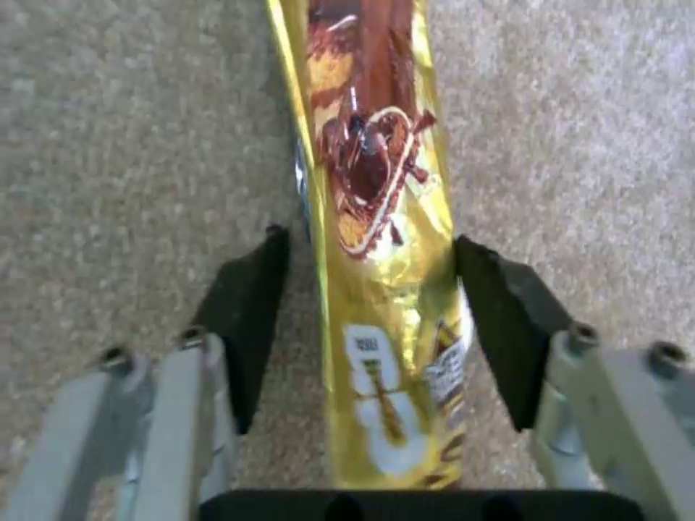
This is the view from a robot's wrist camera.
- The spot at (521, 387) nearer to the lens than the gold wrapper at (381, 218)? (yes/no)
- yes
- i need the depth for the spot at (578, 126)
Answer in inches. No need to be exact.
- 7 in
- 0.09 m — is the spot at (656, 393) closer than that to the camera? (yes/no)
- yes
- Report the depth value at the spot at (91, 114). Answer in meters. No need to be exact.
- 0.10 m
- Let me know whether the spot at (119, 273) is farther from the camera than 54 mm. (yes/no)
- yes
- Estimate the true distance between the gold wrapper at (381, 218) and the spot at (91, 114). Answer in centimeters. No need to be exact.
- 9 cm
